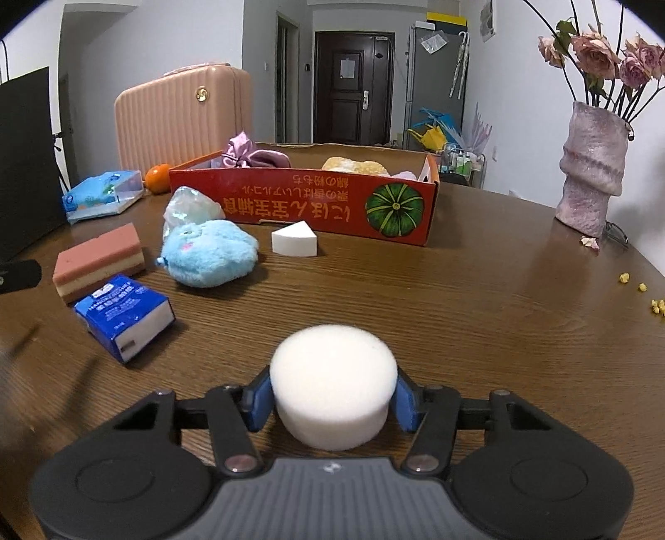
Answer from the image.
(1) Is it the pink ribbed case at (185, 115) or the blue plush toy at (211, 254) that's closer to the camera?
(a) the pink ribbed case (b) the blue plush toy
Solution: b
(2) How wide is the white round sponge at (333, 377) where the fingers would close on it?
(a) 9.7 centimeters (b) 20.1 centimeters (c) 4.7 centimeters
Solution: c
